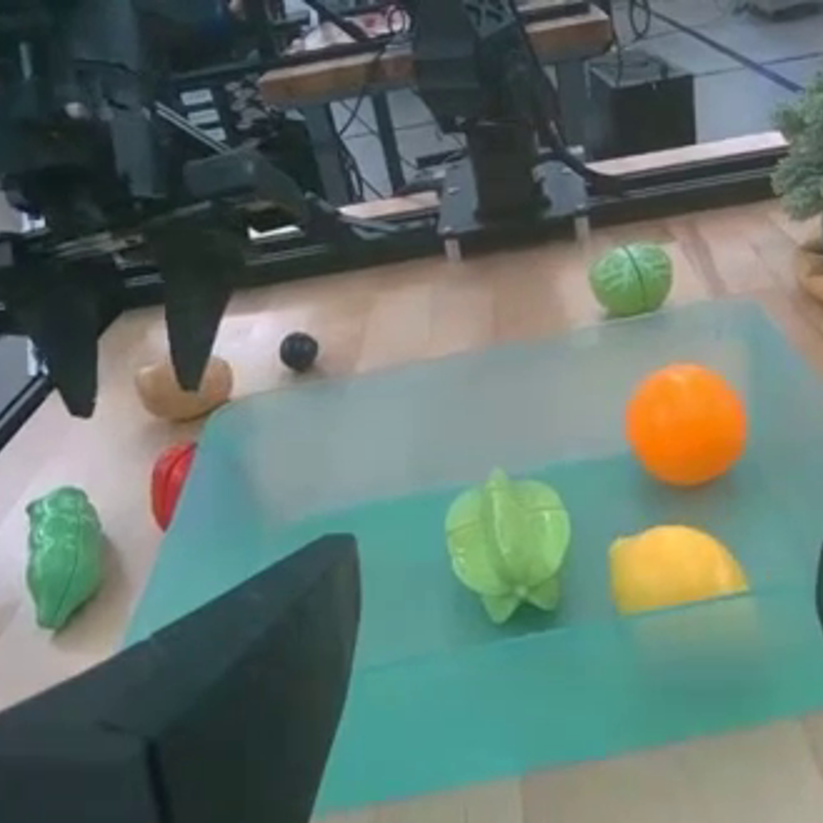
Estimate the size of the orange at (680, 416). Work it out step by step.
Real size ≈ 5.1 cm
Endpoints: (653, 376), (719, 474)
Apparent size = √((719 - 653)² + (474 - 376)²) = 118 px
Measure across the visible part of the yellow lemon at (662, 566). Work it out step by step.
Real size ≈ 4.5 cm
Endpoints: (611, 578), (728, 552)
Apparent size = √((728 - 611)² + (578 - 552)²) = 120 px
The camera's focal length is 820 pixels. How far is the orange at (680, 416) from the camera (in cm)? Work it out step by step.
Distance = focal length × real size / apparent size = 820 × 5.1 / 118 = 35.4 cm
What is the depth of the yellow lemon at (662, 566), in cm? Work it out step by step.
Distance = focal length × real size / apparent size = 820 × 4.5 / 120 = 30.8 cm
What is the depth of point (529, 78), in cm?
62.1
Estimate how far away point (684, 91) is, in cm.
231.9
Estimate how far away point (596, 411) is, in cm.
39.5
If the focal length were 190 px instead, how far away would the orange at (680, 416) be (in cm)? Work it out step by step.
Distance = focal length × real size / apparent size = 190 × 5.1 / 118 = 8.2 cm
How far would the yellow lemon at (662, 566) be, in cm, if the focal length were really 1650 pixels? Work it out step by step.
Distance = focal length × real size / apparent size = 1650 × 4.5 / 120 = 61.9 cm
